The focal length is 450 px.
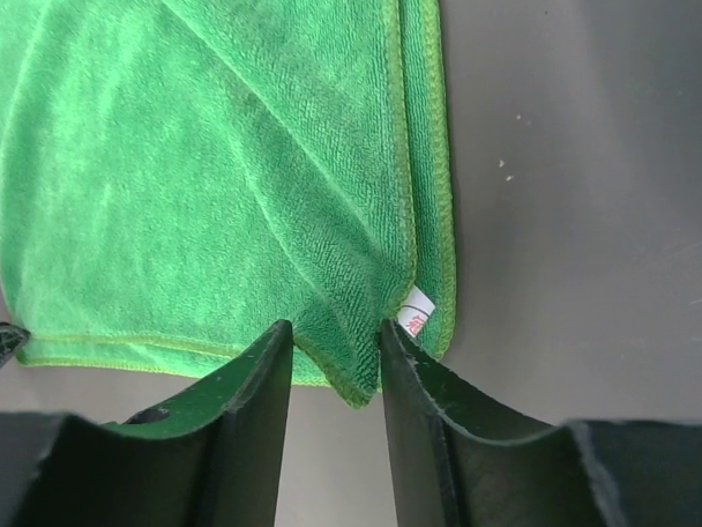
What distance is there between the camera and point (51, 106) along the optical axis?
0.240m

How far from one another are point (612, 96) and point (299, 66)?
10.2 centimetres

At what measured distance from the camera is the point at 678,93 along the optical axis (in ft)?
0.408

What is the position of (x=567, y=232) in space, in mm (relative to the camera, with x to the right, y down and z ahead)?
(68, -10, 142)

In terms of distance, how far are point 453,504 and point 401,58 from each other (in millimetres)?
140

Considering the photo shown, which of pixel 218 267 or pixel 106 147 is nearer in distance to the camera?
pixel 218 267

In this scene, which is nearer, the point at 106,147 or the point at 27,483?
the point at 27,483

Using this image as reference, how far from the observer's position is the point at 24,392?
0.992 feet

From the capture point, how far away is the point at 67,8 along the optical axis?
0.226 metres

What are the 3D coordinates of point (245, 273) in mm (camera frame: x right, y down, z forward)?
(-45, 4, 192)

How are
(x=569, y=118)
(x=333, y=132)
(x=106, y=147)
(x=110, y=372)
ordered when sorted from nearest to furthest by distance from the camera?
(x=569, y=118) < (x=333, y=132) < (x=106, y=147) < (x=110, y=372)

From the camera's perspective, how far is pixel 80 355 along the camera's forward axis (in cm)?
26.3

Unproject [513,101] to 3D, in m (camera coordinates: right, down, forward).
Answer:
(0.051, -0.051, 0.143)

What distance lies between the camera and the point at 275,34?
0.166m

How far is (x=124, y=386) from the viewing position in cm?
25.3

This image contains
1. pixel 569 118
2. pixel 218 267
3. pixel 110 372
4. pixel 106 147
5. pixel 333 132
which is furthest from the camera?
pixel 110 372

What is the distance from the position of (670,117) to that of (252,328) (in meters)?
0.162

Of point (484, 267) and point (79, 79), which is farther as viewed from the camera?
point (79, 79)

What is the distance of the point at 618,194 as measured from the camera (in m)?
0.134

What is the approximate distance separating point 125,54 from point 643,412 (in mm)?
254

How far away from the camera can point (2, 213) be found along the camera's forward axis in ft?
0.896

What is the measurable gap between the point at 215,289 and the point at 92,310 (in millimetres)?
94

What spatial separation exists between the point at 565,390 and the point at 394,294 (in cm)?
6.4
